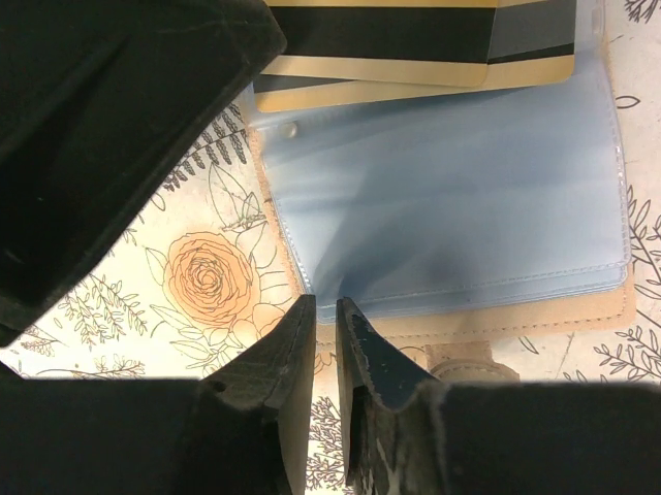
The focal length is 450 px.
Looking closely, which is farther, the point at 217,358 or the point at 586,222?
the point at 217,358

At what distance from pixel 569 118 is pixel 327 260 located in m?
0.081

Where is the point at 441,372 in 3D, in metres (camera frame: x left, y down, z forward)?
(-0.037, 0.042, 0.148)

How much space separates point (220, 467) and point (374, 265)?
0.346 ft

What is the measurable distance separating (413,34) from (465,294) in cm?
7.7

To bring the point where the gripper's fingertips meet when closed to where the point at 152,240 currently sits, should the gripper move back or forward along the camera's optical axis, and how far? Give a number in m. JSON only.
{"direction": "forward", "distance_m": 0.022}

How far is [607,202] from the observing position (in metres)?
0.124

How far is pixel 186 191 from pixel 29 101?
8.5cm

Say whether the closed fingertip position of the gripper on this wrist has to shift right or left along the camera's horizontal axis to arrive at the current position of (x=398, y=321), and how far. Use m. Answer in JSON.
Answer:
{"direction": "right", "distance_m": 0.024}

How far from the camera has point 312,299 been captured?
5.66 inches

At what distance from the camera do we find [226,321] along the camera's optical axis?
173 mm

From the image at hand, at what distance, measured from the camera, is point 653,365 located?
0.445ft

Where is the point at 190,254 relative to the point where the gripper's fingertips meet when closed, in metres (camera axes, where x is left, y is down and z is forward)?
(0.051, -0.017, 0.019)

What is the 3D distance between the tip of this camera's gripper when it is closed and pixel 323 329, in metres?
0.015

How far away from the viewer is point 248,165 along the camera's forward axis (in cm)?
15.2

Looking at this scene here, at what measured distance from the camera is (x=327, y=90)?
0.416ft

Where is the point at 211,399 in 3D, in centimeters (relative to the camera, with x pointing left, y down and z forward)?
(1.0, 1.3, 3.9)

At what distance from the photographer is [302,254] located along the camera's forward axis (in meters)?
0.153

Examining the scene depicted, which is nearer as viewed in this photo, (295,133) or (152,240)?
(295,133)

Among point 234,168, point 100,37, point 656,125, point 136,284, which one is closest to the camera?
point 100,37

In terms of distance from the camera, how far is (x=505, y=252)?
133 millimetres

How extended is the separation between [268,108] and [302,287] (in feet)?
0.200

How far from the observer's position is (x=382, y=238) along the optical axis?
14.2cm

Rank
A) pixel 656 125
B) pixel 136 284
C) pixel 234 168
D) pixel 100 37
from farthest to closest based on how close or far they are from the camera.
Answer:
1. pixel 136 284
2. pixel 234 168
3. pixel 656 125
4. pixel 100 37

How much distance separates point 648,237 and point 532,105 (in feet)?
0.167

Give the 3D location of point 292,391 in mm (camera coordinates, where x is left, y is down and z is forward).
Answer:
(7, 27, 83)
